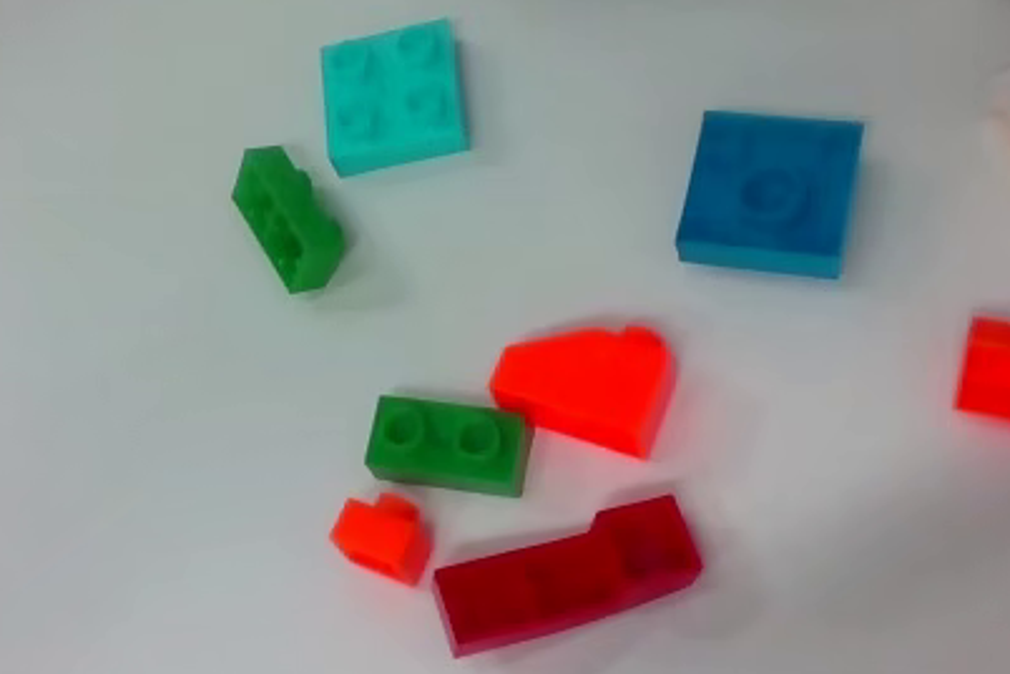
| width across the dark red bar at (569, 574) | 17 mm |
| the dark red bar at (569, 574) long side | 50 mm |
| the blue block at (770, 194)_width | 32 mm |
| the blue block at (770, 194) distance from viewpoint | 310 mm |
